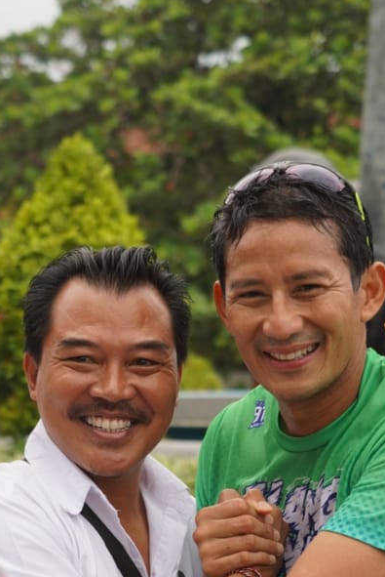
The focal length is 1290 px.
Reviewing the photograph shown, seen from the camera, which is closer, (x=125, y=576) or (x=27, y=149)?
(x=125, y=576)

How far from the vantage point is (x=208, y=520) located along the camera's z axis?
226 centimetres

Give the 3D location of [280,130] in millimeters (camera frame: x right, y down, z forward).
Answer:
(1455, -2610, 21806)

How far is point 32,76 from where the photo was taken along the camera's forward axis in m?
23.5

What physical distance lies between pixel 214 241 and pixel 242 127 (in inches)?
729

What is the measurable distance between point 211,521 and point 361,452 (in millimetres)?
295

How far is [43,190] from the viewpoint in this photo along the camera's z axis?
12.2m

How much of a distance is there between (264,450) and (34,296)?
21.6 inches

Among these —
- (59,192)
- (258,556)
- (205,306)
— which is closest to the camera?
(258,556)

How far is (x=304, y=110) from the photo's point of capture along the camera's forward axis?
2187cm

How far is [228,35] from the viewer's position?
879 inches

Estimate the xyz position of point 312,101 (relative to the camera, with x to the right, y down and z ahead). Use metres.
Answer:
(1.98, -3.08, 21.73)

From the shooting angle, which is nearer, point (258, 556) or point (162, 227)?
point (258, 556)

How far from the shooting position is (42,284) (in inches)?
101

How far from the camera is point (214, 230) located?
8.35ft

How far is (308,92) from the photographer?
2179 cm

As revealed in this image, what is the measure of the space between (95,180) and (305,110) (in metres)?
9.90

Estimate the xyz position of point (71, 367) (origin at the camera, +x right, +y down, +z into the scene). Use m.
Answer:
(-0.23, 0.15, 2.45)

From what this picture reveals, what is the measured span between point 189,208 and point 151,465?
19090 mm

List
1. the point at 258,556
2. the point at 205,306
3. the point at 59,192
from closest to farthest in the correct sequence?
the point at 258,556, the point at 59,192, the point at 205,306

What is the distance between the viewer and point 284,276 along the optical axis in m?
2.37

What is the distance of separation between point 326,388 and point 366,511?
29 cm

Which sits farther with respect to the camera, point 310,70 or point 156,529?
point 310,70
